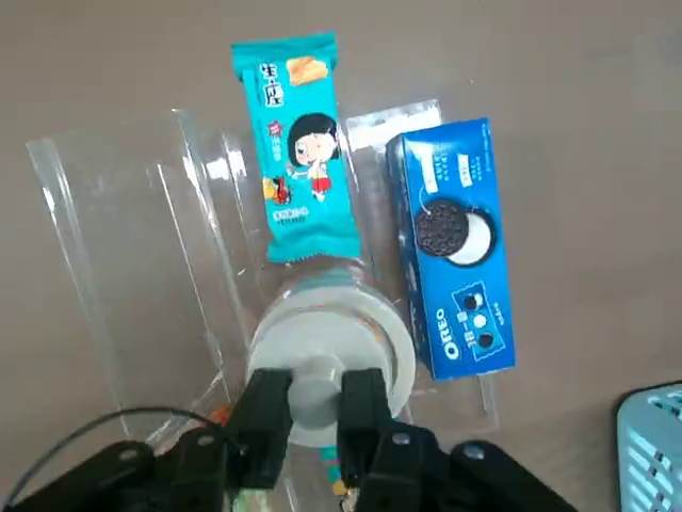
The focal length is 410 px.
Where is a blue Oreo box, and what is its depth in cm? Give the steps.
Position in the image: (441, 165)
Edges: (436, 127), (470, 374)
Span in pixels = √((470 − 436)² + (374 − 127)²) = 249 px
Physical span ≈ 17.3 cm
Depth = focal length × physical span / span in pixels = 410 × 17.3 / 249 = 28.5 cm
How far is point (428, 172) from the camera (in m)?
0.27
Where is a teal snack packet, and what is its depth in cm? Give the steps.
Position in the image: (285, 75)
Edges: (282, 40), (309, 256)
Span in pixels = √((309 − 282)² + (256 − 40)²) = 218 px
Physical span ≈ 11.9 cm
Depth = focal length × physical span / span in pixels = 410 × 11.9 / 218 = 22.4 cm
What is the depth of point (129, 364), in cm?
36.1
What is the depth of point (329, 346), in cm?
15.0
